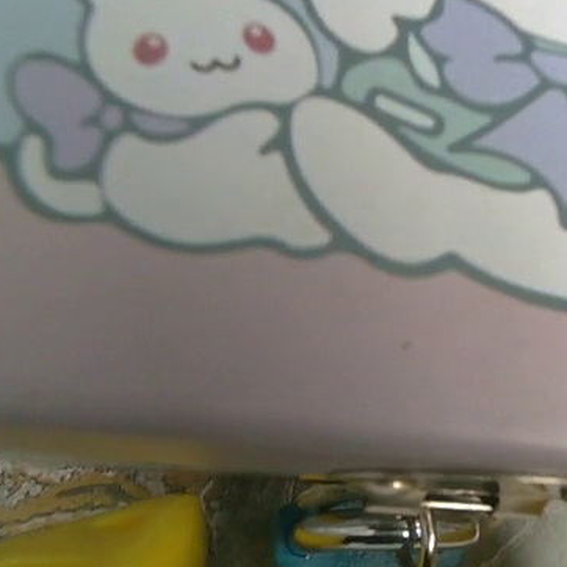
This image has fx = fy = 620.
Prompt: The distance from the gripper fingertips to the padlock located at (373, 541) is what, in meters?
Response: 0.007 m.

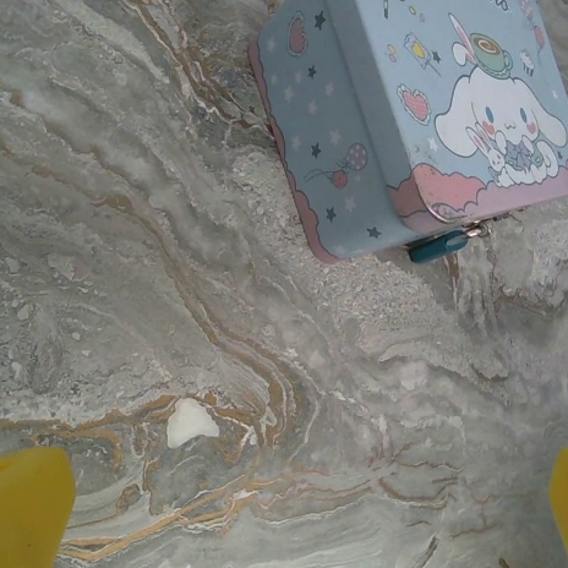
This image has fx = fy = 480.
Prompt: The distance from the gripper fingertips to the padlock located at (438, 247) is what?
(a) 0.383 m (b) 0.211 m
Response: b

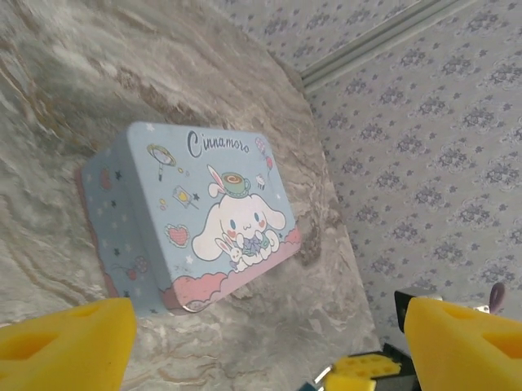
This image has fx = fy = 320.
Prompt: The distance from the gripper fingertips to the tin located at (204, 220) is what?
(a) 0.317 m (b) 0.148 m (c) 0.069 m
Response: b

